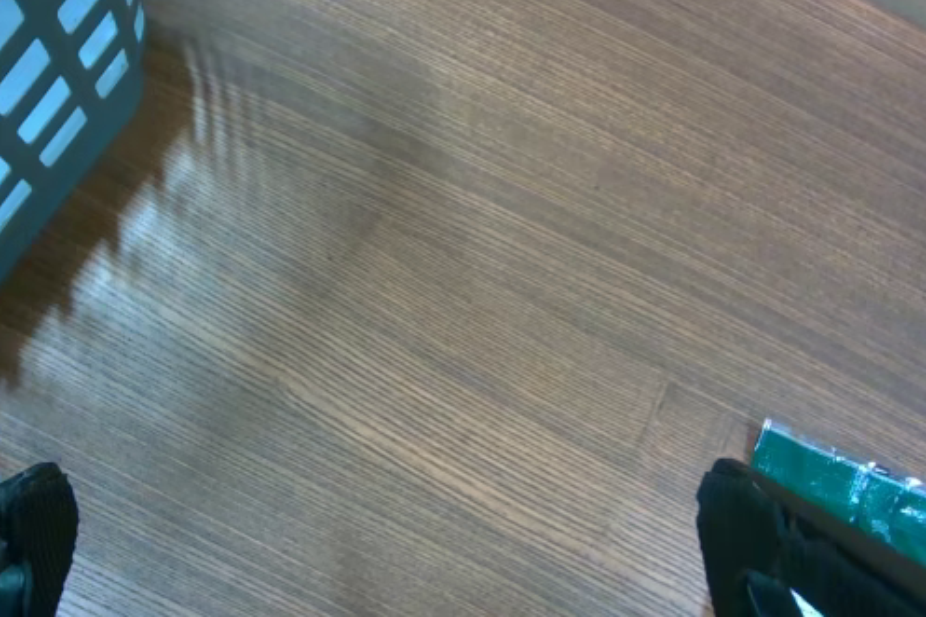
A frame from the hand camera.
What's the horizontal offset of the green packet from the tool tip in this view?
Around 23.6cm right.

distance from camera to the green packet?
Around 29.0cm.

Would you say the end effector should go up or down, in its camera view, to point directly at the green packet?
Needs to go down.

